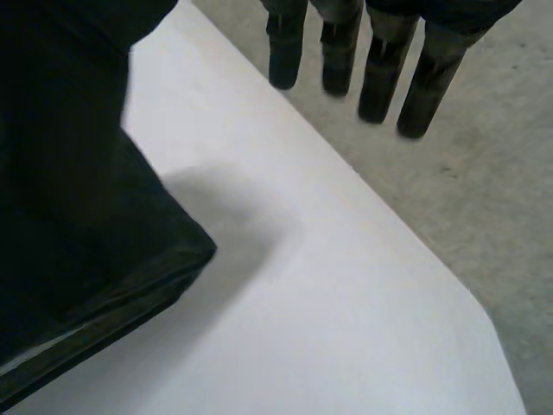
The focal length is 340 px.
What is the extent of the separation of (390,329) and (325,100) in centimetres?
39.6

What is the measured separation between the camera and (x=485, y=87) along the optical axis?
0.49m

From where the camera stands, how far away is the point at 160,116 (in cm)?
27.9

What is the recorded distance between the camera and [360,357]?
0.795 ft

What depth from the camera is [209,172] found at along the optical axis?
0.892ft

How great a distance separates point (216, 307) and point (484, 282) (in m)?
0.56

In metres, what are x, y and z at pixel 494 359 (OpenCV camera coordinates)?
(0.294, 0.206, 0.449)

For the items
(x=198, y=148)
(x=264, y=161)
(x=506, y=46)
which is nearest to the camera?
(x=198, y=148)

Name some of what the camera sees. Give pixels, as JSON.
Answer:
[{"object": "stitched double hem", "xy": [130, 293]}]

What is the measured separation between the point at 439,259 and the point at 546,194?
0.18 metres

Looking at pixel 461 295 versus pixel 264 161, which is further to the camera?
pixel 461 295

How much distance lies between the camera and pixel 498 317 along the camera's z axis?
0.58 meters

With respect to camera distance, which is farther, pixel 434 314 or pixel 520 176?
pixel 520 176

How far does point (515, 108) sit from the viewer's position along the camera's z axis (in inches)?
19.06

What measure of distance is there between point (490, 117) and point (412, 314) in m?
0.33

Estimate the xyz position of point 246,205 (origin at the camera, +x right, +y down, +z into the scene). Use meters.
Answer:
(-0.022, 0.001, 0.274)

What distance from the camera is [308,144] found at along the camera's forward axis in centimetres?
50.3

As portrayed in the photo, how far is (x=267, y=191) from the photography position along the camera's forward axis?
0.31 meters
